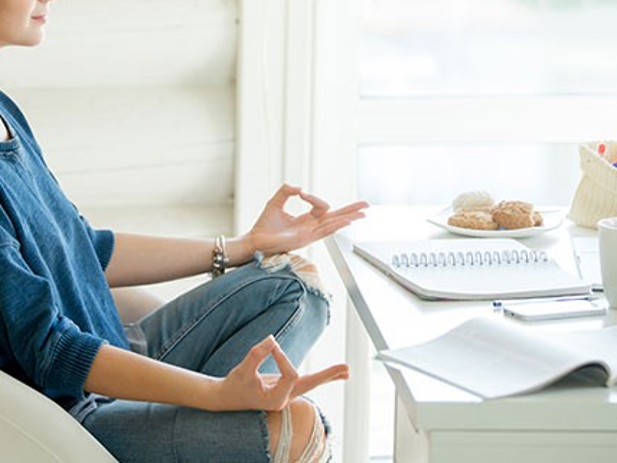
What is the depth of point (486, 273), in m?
3.07
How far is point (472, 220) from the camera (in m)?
3.31
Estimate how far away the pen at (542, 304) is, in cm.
294.4
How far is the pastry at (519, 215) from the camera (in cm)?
331.3
